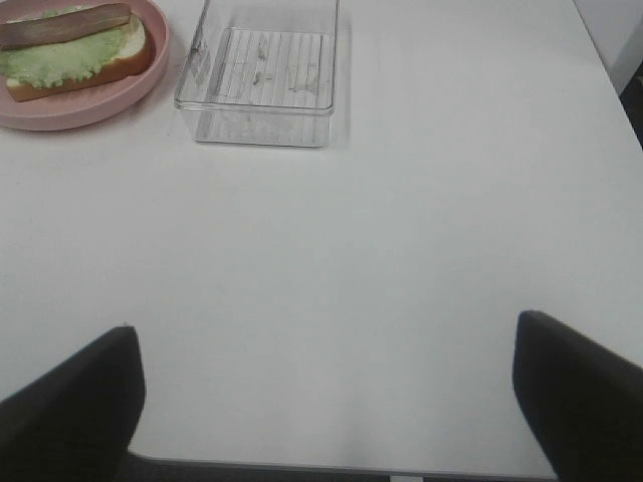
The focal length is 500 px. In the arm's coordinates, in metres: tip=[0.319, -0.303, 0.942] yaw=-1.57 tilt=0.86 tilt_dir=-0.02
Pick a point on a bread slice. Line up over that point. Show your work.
Bread slice: at (135, 55)
Where the gripper would land: (306, 442)
Offset right in the image ≈ -0.165 m
Offset up in the image ≈ 0.344 m
Image right, in the arm's axes = (cos(yaw), sin(yaw)) = (cos(-1.57), sin(-1.57)) = (0.001, -1.000)
Image up, in the arm's axes = (-sin(yaw), cos(yaw)) = (1.000, 0.001)
Move = offset right × image right + offset up × image up = -0.165 × (0.001, -1.000) + 0.344 × (1.000, 0.001) = (0.344, 0.165) m
New position = tip + move = (0.319, -0.303) + (0.344, 0.165) = (0.663, -0.138) m
Length of the move = √(0.344² + 0.165²) = 0.382 m
Lined up already (within 0.02 m)? 0.382 ≥ 0.02, so no
